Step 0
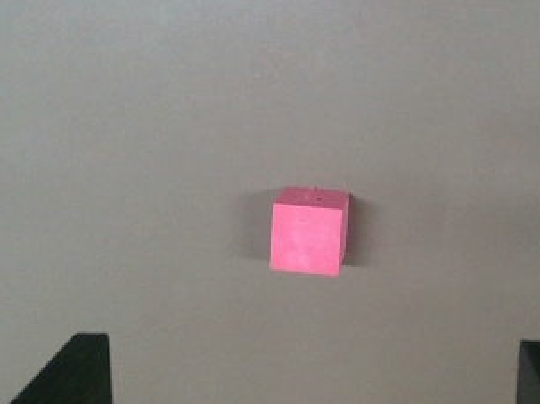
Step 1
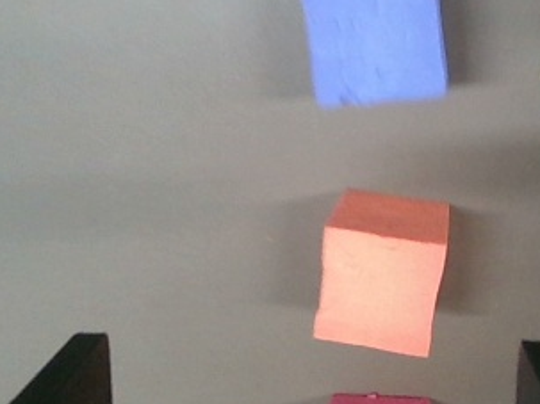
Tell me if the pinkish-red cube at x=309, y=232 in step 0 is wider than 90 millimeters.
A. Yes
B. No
B.
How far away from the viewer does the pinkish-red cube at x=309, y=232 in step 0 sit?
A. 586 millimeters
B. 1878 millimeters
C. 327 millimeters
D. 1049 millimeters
A.
